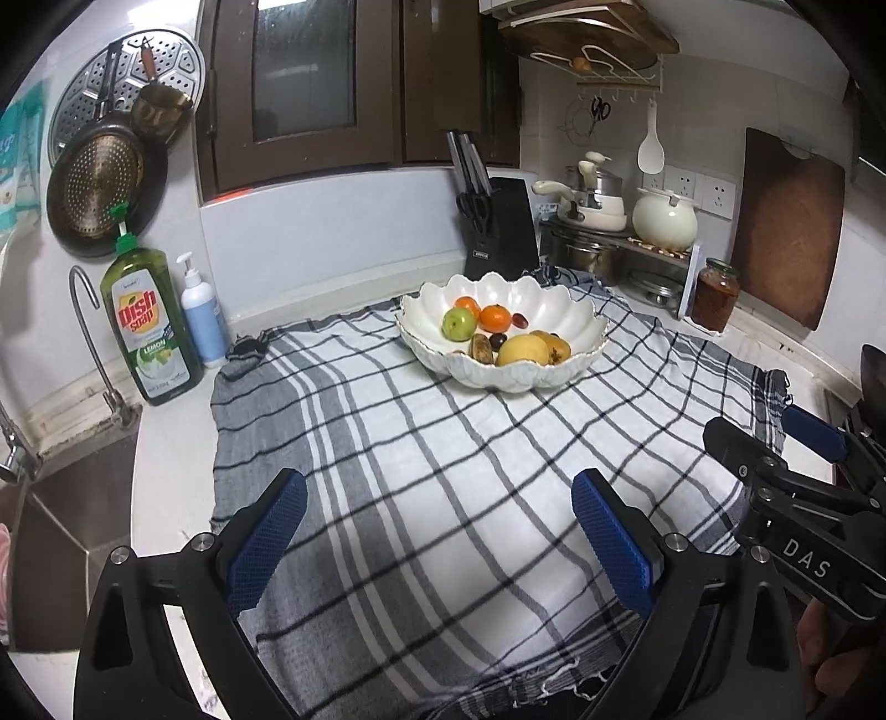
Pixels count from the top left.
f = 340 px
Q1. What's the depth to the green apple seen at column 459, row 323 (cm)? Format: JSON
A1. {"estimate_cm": 46.7}

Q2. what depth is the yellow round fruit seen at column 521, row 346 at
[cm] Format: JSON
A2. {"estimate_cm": 38.1}

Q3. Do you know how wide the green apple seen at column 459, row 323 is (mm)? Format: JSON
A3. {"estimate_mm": 48}

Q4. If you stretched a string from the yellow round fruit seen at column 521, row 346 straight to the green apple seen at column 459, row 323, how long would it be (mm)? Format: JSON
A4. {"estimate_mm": 115}

